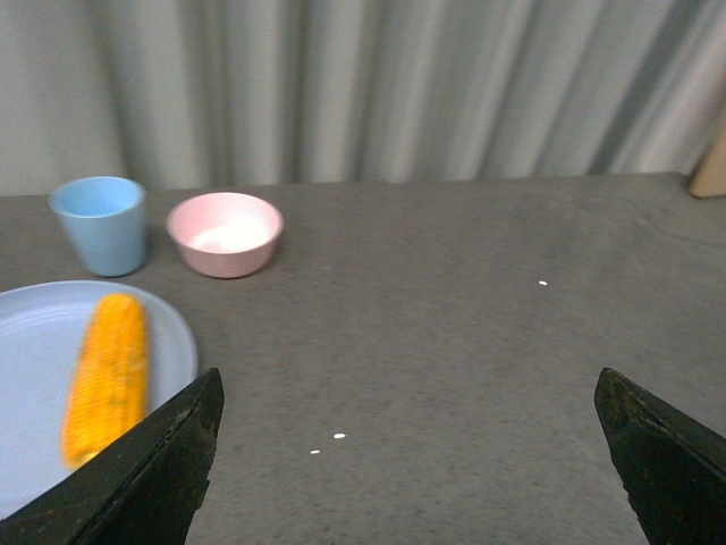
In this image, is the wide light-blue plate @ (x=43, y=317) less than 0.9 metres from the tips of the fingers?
yes
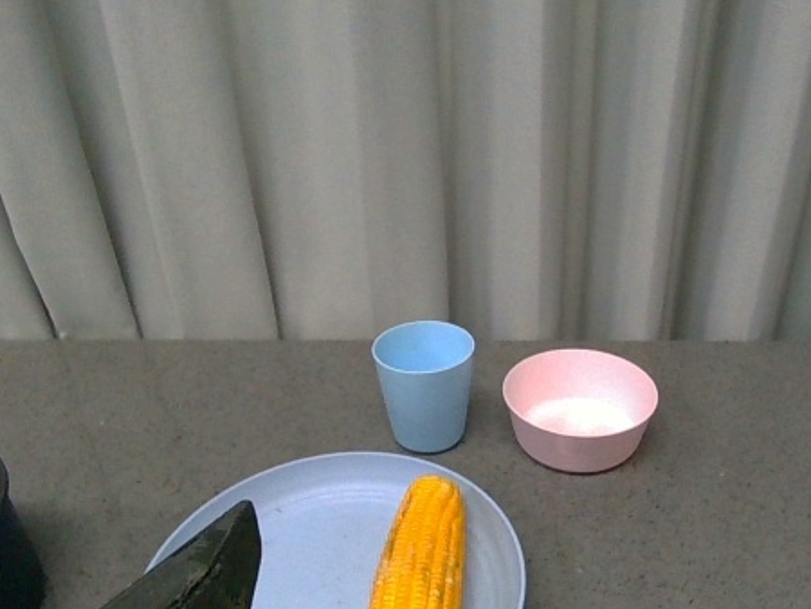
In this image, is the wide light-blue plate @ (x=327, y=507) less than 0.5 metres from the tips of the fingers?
yes
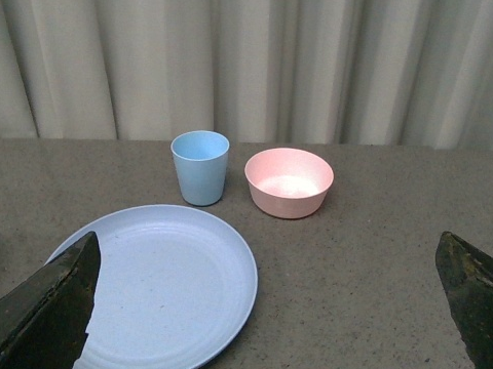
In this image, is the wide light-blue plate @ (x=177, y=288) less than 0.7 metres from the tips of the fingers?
yes
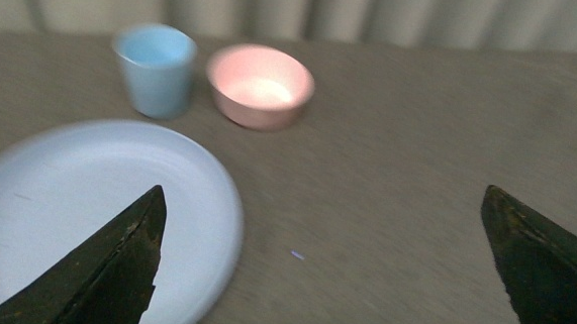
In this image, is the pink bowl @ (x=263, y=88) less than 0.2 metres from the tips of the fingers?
no
